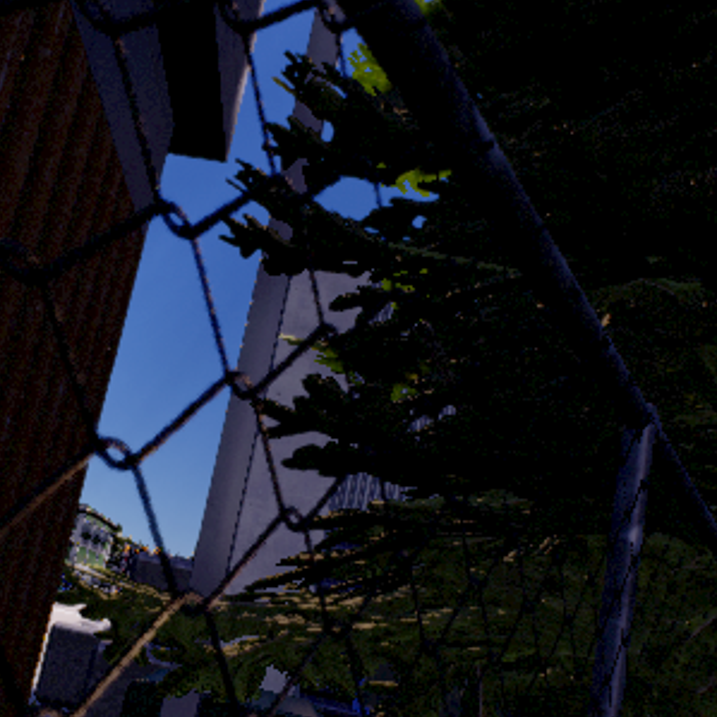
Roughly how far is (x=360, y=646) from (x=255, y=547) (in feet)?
10.1

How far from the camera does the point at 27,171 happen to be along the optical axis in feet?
5.58

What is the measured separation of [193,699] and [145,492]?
142 inches

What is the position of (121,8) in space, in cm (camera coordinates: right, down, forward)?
(-68, -96, 220)

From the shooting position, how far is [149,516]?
32 cm

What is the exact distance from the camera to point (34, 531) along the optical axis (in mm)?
2087

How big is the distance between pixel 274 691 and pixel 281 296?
3.48 meters

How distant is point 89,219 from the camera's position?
2189mm

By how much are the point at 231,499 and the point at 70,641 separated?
6.19 meters

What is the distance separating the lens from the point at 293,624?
10.8ft

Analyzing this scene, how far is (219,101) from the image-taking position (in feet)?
9.53

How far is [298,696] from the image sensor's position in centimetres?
596

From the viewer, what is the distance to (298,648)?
3.10m

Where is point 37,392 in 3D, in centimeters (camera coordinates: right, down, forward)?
(-87, 9, 195)

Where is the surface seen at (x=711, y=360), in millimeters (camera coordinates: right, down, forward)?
(1191, 42, 3024)

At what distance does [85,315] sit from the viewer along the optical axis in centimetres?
228

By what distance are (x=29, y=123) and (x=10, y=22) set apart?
0.21 metres
